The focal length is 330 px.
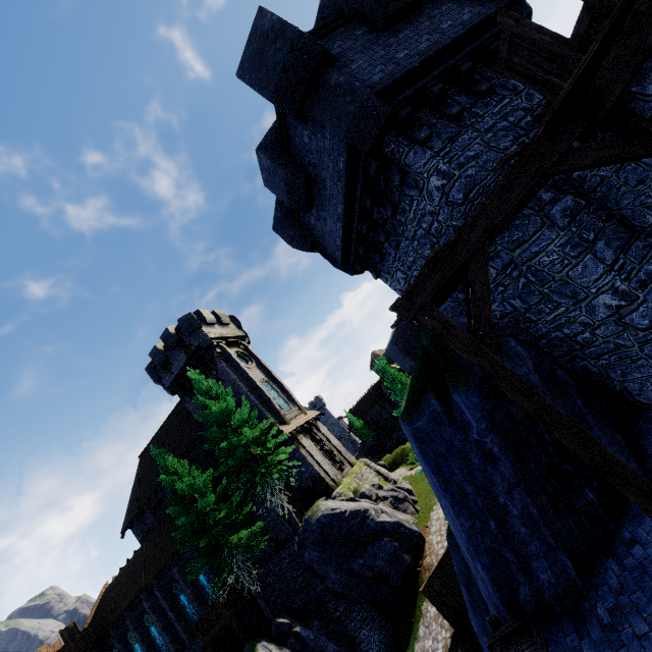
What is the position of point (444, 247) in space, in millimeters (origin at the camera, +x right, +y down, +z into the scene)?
(1726, -1148, 4742)

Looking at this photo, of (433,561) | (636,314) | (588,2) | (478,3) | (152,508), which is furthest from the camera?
(152,508)

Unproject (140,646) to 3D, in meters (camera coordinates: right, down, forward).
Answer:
(-16.44, 28.33, 28.83)

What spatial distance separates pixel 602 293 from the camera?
5477mm

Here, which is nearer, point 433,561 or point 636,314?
point 636,314

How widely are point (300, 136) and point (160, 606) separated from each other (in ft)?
122

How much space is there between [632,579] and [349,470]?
1011 inches

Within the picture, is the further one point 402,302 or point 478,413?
point 478,413

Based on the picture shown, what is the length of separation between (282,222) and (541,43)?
27.5 feet

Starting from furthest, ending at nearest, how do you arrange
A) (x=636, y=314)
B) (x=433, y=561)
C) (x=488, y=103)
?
(x=433, y=561), (x=488, y=103), (x=636, y=314)

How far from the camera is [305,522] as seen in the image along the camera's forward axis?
2006 cm

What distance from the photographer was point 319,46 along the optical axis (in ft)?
21.1

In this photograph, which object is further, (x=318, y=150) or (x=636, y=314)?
(x=318, y=150)

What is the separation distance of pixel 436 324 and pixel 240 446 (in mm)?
19378

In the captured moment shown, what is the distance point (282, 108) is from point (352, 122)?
166 cm

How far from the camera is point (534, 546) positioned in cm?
535

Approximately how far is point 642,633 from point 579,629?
920mm

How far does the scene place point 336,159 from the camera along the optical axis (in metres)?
7.56

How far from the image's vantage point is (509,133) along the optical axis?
6648mm

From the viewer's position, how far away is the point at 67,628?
28188 mm

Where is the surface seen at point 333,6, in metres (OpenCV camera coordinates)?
(0.18, -7.47, 7.62)

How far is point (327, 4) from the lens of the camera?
770cm

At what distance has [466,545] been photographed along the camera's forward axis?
6.70 meters
